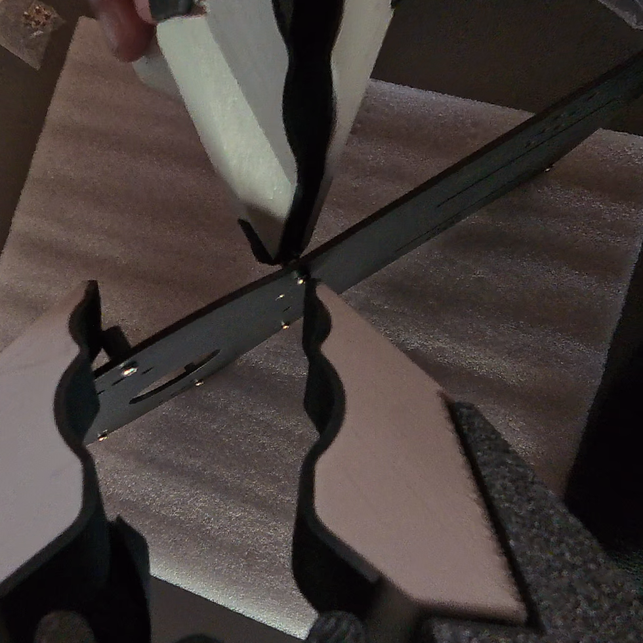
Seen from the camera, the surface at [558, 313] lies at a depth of 284mm.
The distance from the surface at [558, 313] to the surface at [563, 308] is 4mm.
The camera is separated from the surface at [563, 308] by 284mm.
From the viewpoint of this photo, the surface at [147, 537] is 261mm away.
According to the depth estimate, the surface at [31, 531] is 62mm from the camera.
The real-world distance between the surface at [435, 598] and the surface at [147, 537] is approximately 235mm.
